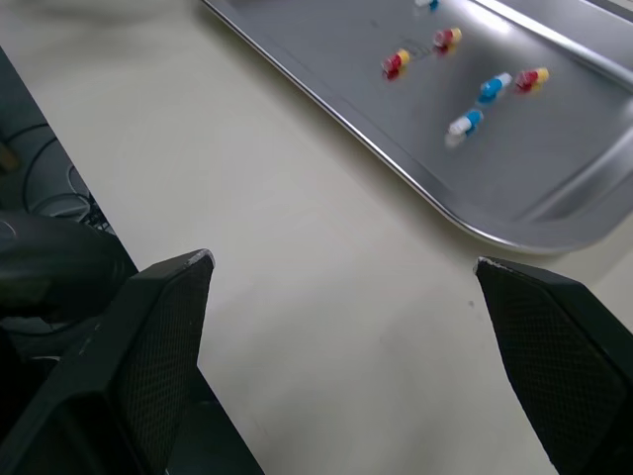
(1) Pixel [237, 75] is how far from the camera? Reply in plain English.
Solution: 0.233 meters or so.
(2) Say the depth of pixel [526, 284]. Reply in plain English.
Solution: That's 0.079 meters.
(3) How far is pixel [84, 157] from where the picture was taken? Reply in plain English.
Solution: Close to 0.199 meters.
